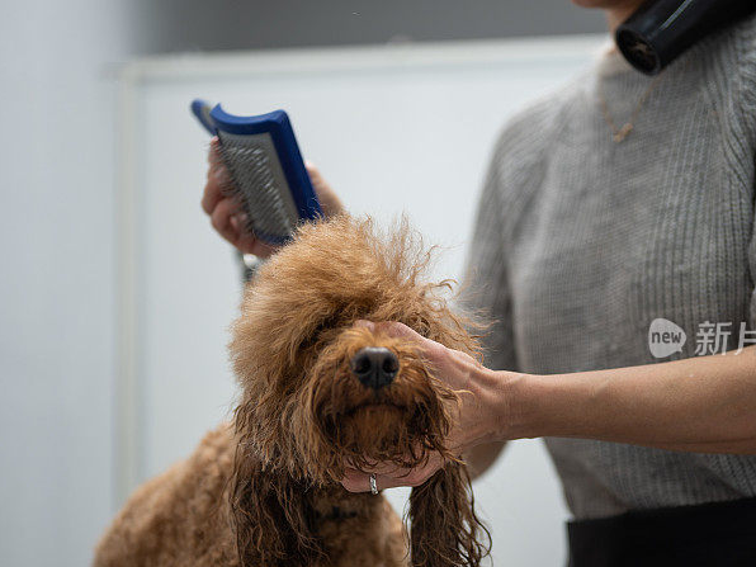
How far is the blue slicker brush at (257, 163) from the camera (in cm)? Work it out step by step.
Opposite edges: (203, 100), (276, 246)
Actual span across the view ≈ 16.5 cm
Span in pixels = √((276 − 203)² + (246 − 100)²) = 163 px
Focal length ≈ 790 px
Distance from the camera = focal length × actual span ÷ span in pixels = 790 × 16.5 ÷ 163 = 80.0 cm
